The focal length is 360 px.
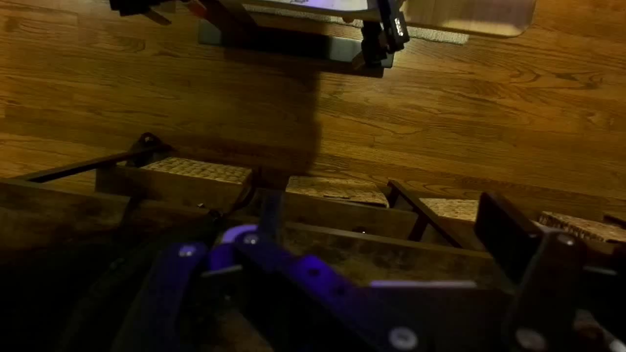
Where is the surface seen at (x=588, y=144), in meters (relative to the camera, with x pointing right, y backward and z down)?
(1.031, -1.357, -0.123)

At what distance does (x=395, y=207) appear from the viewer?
1.213 m

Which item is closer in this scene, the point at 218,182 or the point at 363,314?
the point at 363,314

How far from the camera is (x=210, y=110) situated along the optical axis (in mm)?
1339

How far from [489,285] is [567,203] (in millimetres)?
1011

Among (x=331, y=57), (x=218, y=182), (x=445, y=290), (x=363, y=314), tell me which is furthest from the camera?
(x=331, y=57)

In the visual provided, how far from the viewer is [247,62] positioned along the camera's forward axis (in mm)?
1306

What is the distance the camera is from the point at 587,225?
1249 mm

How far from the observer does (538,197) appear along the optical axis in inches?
54.99

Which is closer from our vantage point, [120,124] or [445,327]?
[445,327]

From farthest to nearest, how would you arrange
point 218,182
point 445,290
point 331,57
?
1. point 331,57
2. point 218,182
3. point 445,290

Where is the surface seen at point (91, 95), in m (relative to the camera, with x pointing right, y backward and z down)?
(-0.831, -1.331, -0.302)

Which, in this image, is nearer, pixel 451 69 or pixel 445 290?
pixel 445 290

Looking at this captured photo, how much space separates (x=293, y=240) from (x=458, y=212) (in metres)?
0.656

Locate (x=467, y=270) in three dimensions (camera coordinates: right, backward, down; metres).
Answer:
(0.272, -0.642, 0.167)

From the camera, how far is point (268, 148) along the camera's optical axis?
4.475 ft

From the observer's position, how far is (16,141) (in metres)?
1.360

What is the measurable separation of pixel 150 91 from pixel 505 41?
1.300 meters

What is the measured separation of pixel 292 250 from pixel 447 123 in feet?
3.108

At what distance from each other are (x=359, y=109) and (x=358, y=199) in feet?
1.480

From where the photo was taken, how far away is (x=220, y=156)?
4.497 ft

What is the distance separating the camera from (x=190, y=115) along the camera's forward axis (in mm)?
1343

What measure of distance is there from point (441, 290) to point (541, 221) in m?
1.512
